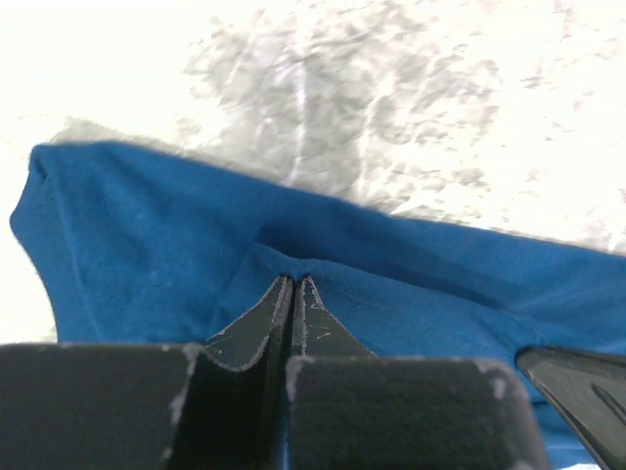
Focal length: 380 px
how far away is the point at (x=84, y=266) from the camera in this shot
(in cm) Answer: 16 centimeters.
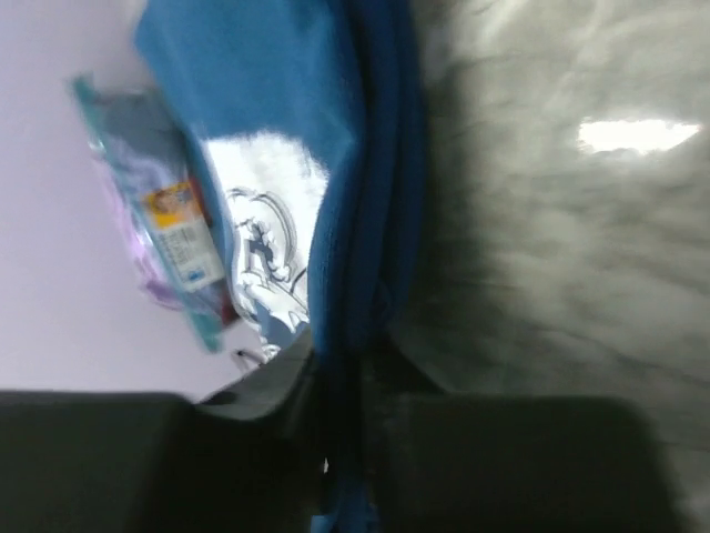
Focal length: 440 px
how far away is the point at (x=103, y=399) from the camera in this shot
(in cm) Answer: 3 centimeters.
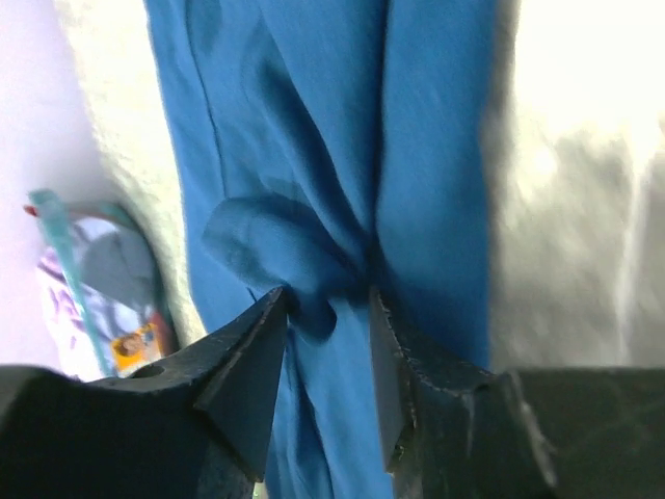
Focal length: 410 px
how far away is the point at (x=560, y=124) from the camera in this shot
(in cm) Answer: 9 centimeters.
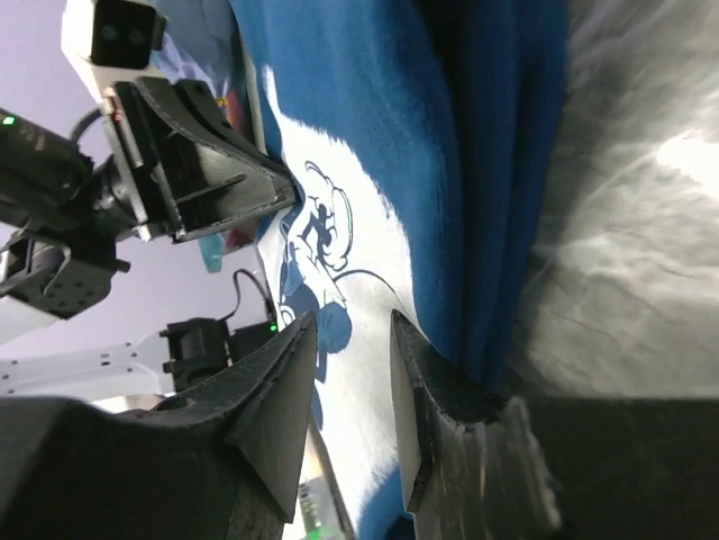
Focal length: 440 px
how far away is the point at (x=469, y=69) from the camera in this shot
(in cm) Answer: 8 centimeters.
